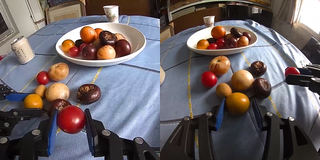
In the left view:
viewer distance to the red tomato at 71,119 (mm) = 104
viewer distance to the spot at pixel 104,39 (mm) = 229
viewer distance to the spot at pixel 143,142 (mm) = 64
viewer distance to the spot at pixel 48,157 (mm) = 128
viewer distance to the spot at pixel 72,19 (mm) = 644
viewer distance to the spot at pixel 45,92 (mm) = 213
